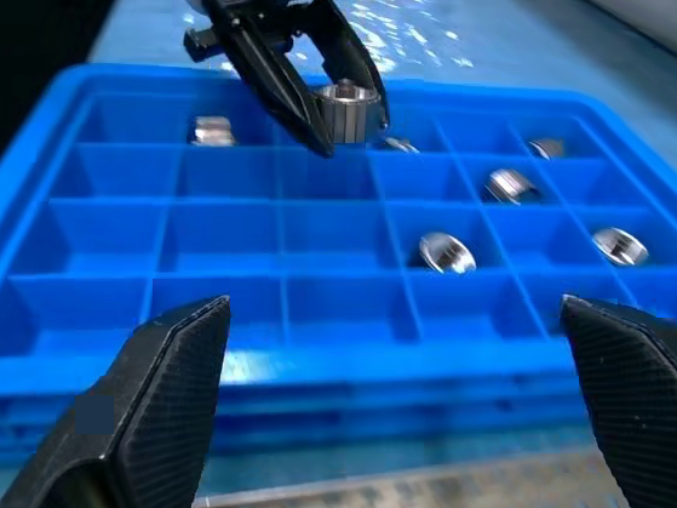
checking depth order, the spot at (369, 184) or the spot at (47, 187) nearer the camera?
spot at (47, 187)

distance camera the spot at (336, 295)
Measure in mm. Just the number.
214

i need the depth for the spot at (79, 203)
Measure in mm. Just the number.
218

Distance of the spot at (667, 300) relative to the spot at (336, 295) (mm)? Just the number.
169

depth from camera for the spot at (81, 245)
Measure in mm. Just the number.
229

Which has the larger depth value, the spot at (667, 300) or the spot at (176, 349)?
spot at (667, 300)

